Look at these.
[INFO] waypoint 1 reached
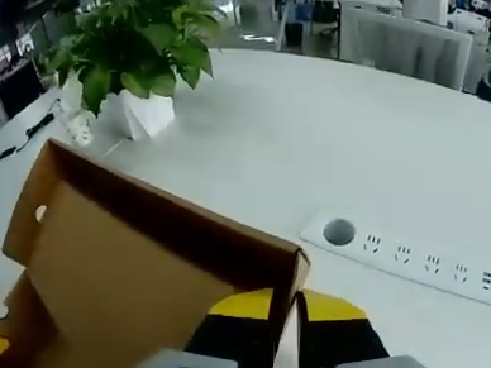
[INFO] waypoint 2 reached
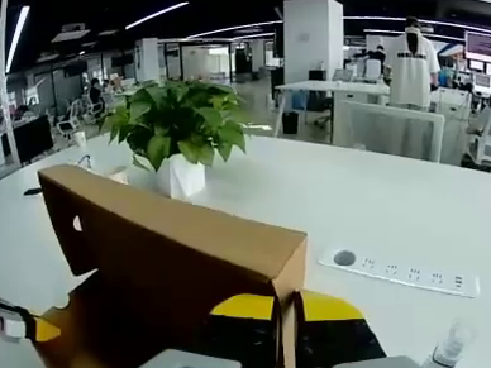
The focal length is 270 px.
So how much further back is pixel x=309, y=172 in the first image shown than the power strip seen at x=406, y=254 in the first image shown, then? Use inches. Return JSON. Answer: {"answer_in": 5.2}
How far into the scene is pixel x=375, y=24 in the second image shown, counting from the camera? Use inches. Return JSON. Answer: {"answer_in": 184.3}
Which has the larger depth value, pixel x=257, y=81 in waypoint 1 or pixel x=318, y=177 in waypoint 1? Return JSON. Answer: {"answer": "pixel x=257, y=81 in waypoint 1"}
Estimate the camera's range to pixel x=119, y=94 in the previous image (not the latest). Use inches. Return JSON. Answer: {"answer_in": 17.8}
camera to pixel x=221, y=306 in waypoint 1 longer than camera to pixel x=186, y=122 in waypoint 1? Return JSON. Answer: {"answer": false}
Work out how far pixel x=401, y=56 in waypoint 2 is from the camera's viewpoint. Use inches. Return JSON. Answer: {"answer_in": 77.7}
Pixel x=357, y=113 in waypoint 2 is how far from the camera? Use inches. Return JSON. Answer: {"answer_in": 39.2}
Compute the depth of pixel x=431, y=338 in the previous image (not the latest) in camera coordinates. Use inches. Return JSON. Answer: {"answer_in": 7.7}
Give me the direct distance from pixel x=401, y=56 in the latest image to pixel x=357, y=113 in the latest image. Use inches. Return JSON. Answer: {"answer_in": 65.1}
